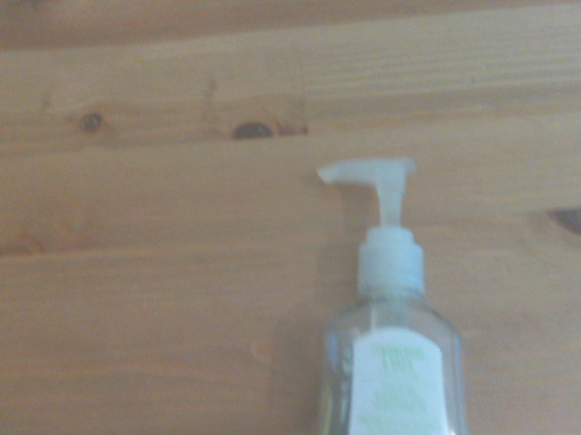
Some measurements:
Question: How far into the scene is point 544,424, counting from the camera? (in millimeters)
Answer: The depth is 245 millimeters.

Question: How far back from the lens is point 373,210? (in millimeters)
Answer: 271 millimeters.

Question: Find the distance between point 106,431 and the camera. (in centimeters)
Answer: Looks like 24 centimeters.

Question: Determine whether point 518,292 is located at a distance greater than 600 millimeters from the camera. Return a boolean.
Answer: false

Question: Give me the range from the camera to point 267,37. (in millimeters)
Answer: It's 300 millimeters away.

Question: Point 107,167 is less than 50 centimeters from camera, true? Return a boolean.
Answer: true

